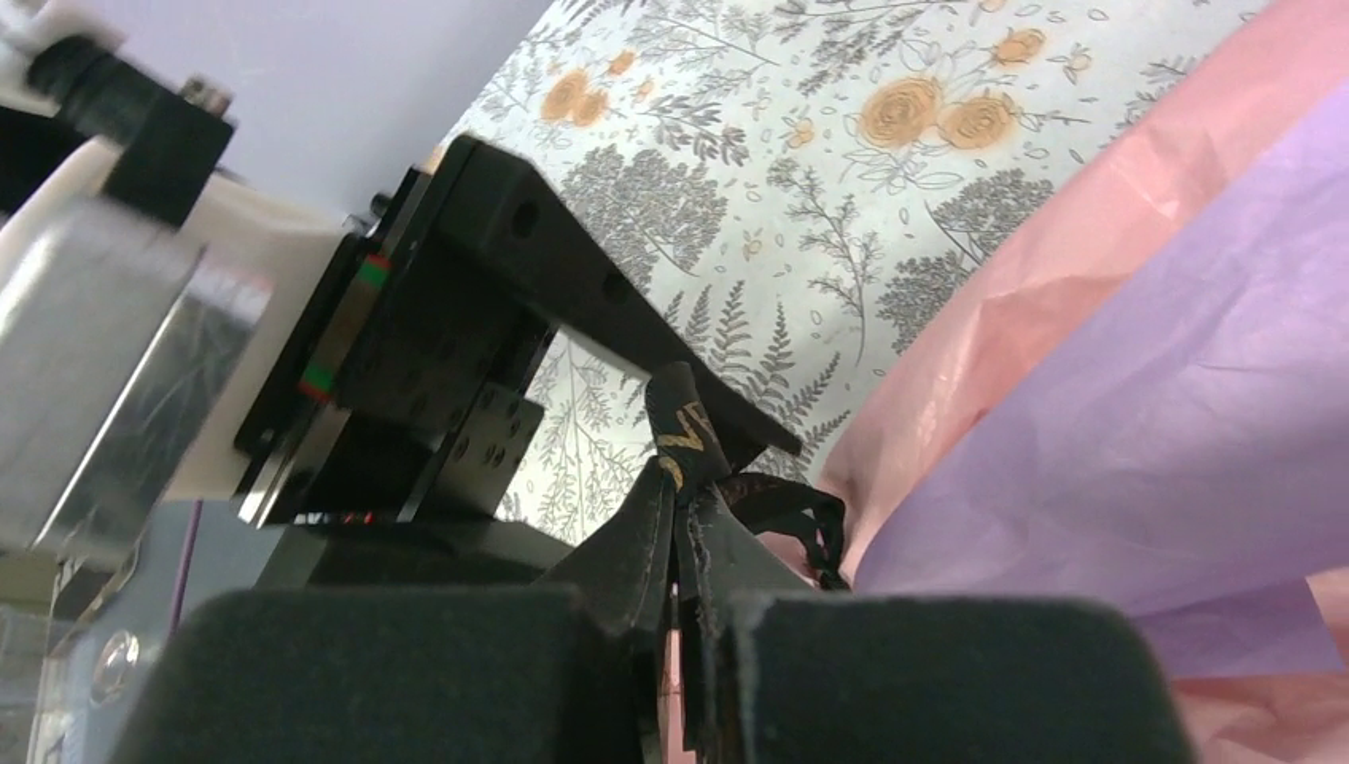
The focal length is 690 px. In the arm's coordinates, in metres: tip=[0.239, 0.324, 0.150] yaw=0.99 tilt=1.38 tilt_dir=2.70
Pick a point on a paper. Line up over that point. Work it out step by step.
Paper: pixel (1139, 489)
Where the gripper would land: (845, 554)
Gap right in the picture ≈ 0.083 m
Gap up in the picture ≈ -0.006 m (measured parallel to the ground, though from here the point appears above the landing spot)
Picture right, in the arm's axes = (cos(yaw), sin(yaw)) = (cos(0.99), sin(0.99)) = (0.549, 0.836)
Picture up, in the arm's axes = (-sin(yaw), cos(yaw)) = (-0.836, 0.549)
Move = gap right × picture right + gap up × picture up = 0.083 × (0.549, 0.836) + (-0.006) × (-0.836, 0.549) = (0.051, 0.066) m
Goal = tip + move = (0.239, 0.324) + (0.051, 0.066) = (0.290, 0.390) m
Length of the move = √(0.051² + 0.066²) = 0.083 m
Already lined up (within 0.02 m)? 0.083 ≥ 0.02, so no
